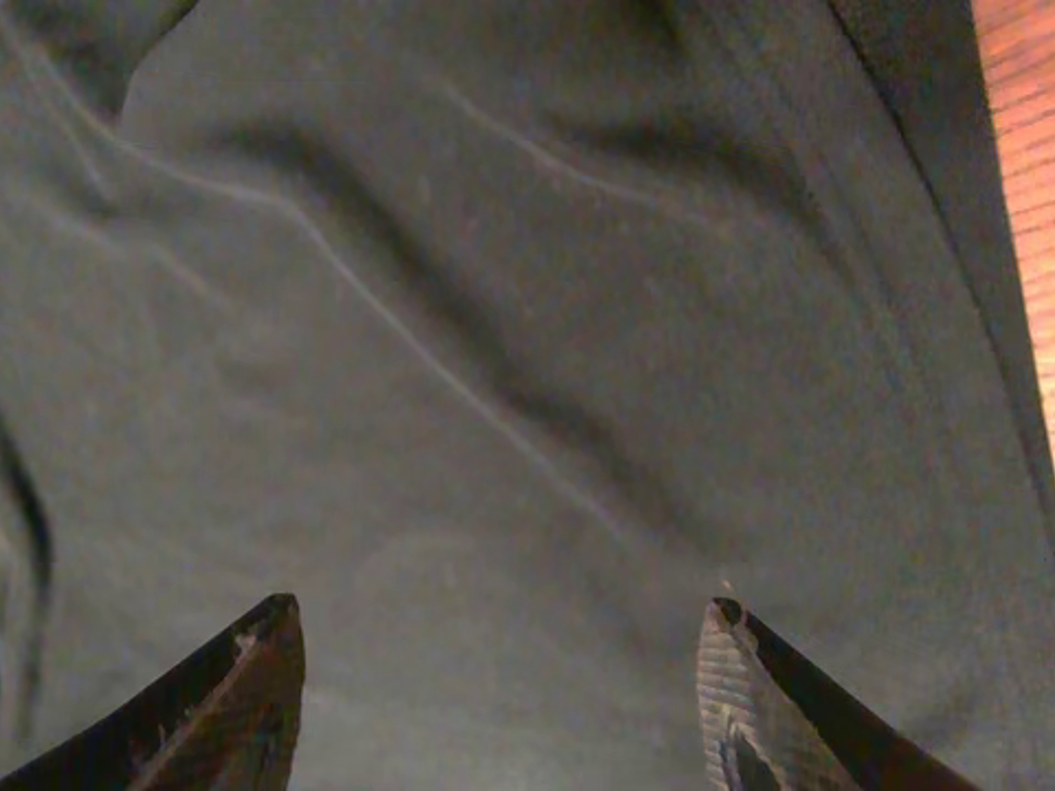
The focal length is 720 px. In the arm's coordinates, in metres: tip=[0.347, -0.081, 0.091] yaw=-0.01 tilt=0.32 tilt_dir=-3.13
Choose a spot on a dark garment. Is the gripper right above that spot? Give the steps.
Dark garment: pixel (458, 317)
Going straight down, the gripper lands at: (634, 367)
Gap right in the image: about -0.049 m
Gap up in the image: about 0.008 m
Image right, in the arm's axes = (cos(yaw), sin(yaw)) = (cos(-0.01), sin(-0.01)) = (1.000, -0.010)
Image up, in the arm's axes = (-sin(yaw), cos(yaw)) = (0.010, 1.000)
Move = gap right * image right + gap up * image up = -0.049 * (1.000, -0.010) + 0.008 * (0.010, 1.000) = (-0.049, 0.008) m
New position = tip + move = (0.347, -0.081) + (-0.049, 0.008) = (0.298, -0.073) m
Length of the move = sqrt((-0.049)^2 + 0.008^2) = 0.050 m
Lined up (within 0.02 m)? 0.050 >= 0.02, so no
